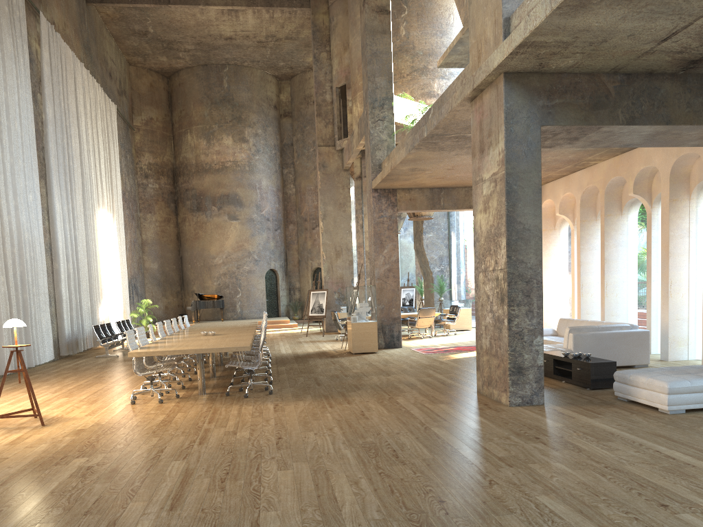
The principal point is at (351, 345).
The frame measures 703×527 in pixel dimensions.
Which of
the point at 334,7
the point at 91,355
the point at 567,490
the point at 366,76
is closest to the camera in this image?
the point at 567,490

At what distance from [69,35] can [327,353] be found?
41.5ft

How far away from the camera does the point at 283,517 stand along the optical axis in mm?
3931

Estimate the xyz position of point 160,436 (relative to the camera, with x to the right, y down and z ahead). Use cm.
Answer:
(-202, 97, 640)

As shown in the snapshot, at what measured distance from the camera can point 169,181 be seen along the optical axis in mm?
27848

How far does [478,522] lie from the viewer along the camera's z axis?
3719mm

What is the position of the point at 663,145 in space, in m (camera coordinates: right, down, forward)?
(4.28, -2.73, 8.28)

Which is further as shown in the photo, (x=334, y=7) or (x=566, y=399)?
(x=334, y=7)

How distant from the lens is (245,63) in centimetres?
2645

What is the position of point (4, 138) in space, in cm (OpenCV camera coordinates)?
(-714, -424, 1241)

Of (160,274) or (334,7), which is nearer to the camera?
(334,7)

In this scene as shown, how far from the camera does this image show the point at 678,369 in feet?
23.4

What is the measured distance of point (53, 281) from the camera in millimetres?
15353

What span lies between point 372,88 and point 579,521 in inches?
502

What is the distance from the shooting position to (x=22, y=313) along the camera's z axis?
42.6 ft

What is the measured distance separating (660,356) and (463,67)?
728cm

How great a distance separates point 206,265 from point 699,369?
2322 cm

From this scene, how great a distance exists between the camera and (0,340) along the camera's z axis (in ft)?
38.5

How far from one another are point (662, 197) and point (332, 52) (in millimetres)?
14028

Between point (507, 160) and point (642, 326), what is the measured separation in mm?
30353

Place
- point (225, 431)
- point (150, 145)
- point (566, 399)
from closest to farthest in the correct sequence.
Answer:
point (225, 431) < point (566, 399) < point (150, 145)

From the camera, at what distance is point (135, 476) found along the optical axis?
196 inches

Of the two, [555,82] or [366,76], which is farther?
[366,76]
